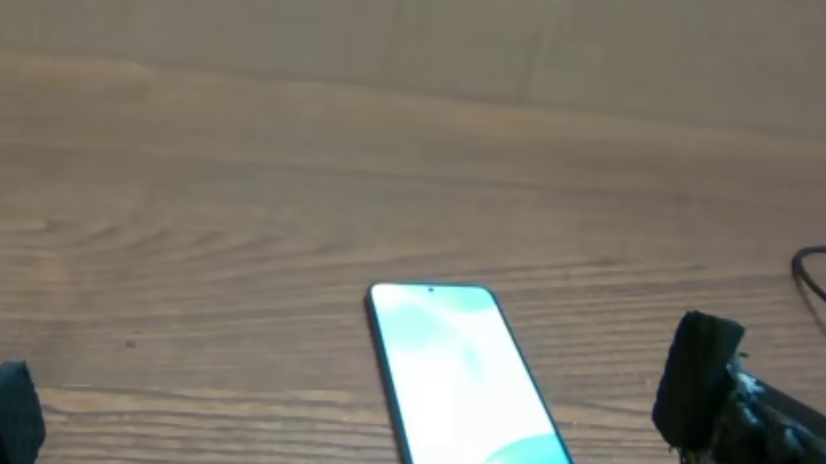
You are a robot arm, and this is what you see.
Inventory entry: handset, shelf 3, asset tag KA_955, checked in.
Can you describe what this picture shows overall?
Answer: A smartphone lies on a brown surface with a wood grain pattern. Dark gripper parts show at the lower left and lower right edges, and a thin dark cable curls in from the right side.
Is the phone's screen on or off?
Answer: The phone's screen is on.
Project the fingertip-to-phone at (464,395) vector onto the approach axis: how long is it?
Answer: 16 centimeters.
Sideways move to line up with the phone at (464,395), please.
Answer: Right by 6 centimeters.
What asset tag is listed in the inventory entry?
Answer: The asset tag listed is KA_955.
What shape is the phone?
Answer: It is a flat rectangle with rounded corners.
